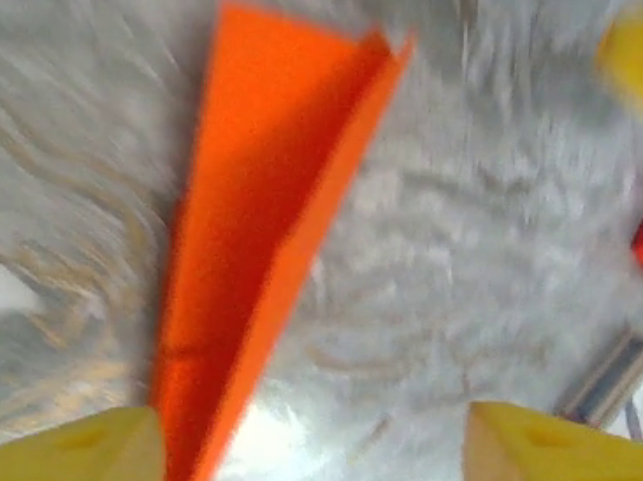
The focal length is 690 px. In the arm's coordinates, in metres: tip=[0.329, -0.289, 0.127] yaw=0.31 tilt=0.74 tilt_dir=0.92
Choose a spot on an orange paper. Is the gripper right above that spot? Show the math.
Orange paper: pixel (297, 93)
Going straight down, the gripper lands at: (57, 297)
Offset right in the image ≈ 0.073 m
Offset up in the image ≈ 0.057 m
Image right, in the arm's axes = (cos(yaw), sin(yaw)) = (cos(0.31), sin(0.31)) = (0.952, 0.305)
Image up, in the arm's axes = (-sin(yaw), cos(yaw)) = (-0.305, 0.952)
Move = offset right * image right + offset up * image up = 0.073 * (0.952, 0.305) + 0.057 * (-0.305, 0.952) = (0.052, 0.077) m
New position = tip + move = (0.329, -0.289) + (0.052, 0.077) = (0.381, -0.212) m
Length of the move = sqrt(0.052^2 + 0.077^2) = 0.093 m
Lined up (within 0.02 m)? 0.093 >= 0.02, so no
